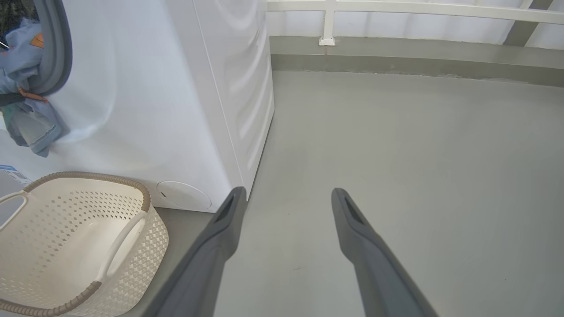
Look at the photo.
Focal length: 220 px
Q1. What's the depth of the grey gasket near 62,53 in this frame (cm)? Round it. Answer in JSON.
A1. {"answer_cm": 23}

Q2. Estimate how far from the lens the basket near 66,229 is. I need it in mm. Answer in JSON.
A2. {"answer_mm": 402}

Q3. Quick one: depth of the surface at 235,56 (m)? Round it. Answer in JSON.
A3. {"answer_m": 0.32}

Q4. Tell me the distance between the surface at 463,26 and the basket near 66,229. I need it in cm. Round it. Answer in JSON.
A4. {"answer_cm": 136}

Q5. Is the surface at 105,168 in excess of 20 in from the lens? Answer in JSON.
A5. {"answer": false}

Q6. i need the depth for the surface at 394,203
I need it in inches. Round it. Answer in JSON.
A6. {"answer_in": 17}

